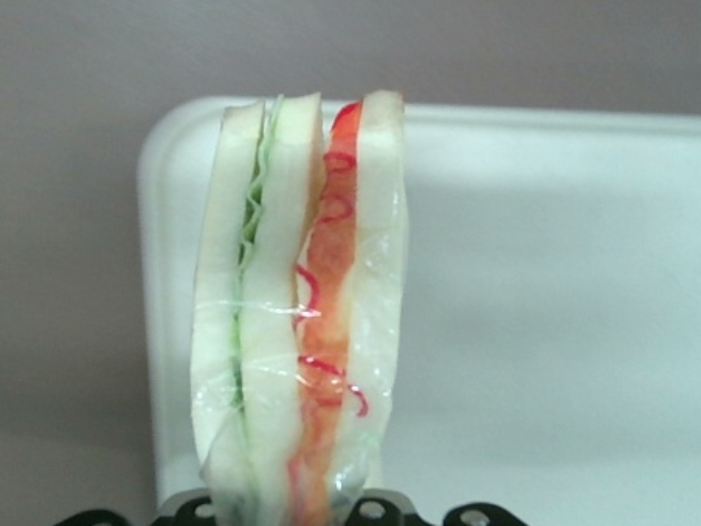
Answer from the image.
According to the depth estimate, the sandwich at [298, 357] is 118mm from the camera.
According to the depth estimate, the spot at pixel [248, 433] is 116mm from the camera.
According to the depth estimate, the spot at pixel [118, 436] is 281mm from the camera.
